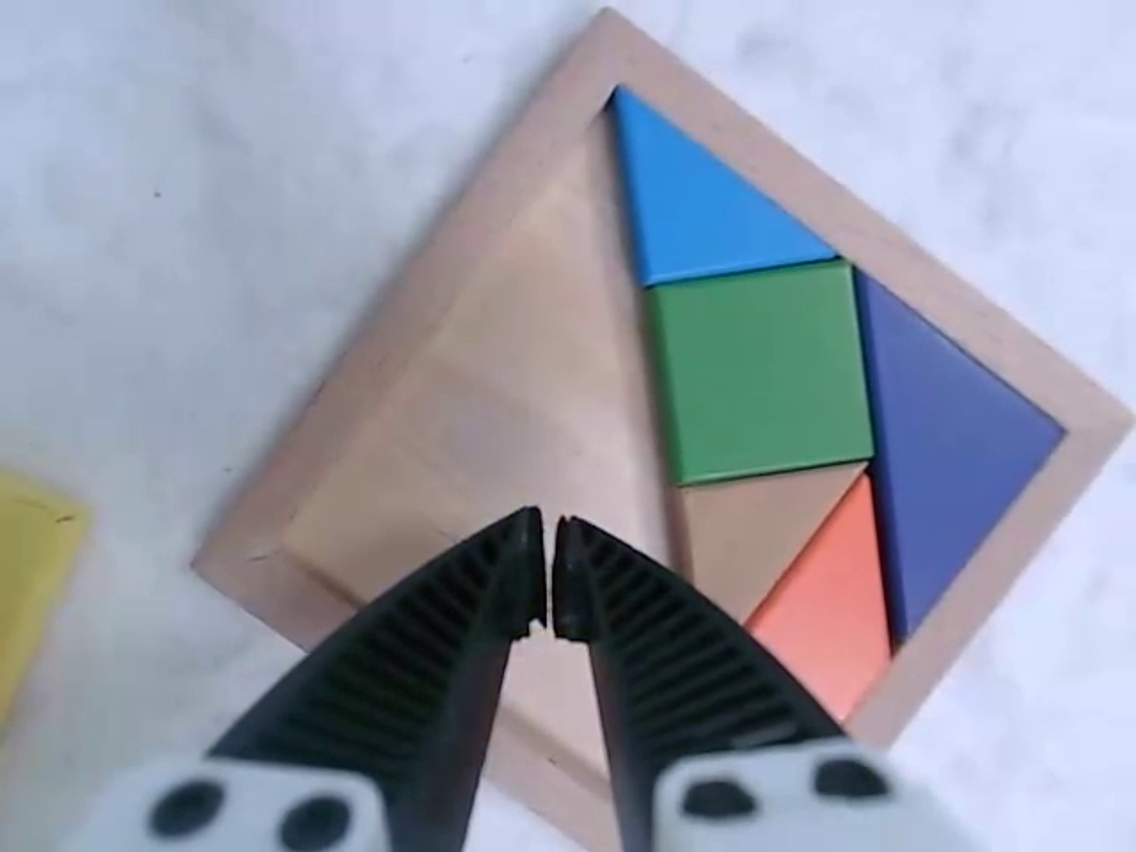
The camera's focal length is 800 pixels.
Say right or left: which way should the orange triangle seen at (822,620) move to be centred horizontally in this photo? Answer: Left.
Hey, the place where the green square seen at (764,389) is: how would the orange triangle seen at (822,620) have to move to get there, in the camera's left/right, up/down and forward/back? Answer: 1.1 centimetres to the left / 4.1 centimetres up / 0.2 centimetres back.
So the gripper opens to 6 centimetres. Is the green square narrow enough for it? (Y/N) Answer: Y.
